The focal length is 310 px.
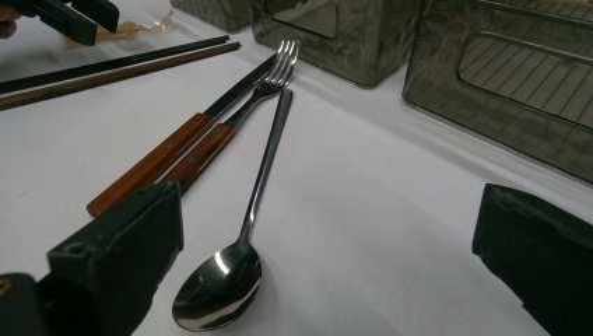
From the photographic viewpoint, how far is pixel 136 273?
65mm

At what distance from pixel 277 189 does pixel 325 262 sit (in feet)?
0.17

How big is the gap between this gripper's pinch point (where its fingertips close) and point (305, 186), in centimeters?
6.9

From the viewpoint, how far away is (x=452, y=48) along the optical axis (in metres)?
0.18

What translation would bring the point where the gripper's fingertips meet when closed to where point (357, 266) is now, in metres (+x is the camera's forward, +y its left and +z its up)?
(0.033, -0.021, -0.041)

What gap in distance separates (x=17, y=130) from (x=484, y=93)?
347 millimetres

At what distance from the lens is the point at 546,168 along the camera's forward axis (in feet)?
0.57

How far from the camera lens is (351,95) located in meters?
0.23

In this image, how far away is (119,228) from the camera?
2.41 inches

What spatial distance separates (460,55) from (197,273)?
185 mm

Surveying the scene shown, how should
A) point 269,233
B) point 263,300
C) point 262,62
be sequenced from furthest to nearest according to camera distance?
point 262,62 → point 269,233 → point 263,300

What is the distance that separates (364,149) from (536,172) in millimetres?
97

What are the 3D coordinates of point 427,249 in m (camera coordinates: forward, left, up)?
(0.148, -0.064, -0.040)

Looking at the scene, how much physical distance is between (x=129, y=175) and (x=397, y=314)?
0.17 metres

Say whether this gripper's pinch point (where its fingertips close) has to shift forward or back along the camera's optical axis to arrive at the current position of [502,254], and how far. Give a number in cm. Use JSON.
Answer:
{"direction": "back", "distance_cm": 3.7}

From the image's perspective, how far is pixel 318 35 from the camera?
9.59 inches

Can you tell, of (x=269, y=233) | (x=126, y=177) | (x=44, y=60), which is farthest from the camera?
(x=44, y=60)

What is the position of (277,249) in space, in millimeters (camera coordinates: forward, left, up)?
(156, 9, -42)

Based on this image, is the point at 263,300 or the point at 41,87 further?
the point at 41,87

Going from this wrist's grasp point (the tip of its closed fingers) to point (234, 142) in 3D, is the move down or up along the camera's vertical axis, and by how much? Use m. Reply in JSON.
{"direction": "up", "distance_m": 0.025}

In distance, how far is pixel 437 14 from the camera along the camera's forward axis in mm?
174

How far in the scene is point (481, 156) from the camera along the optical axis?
18.4 cm

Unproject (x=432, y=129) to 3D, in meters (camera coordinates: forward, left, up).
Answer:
(0.203, -0.091, 0.026)

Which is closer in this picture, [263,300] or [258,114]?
[263,300]

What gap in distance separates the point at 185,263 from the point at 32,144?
179mm

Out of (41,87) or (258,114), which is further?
(41,87)

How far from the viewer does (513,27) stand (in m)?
0.15
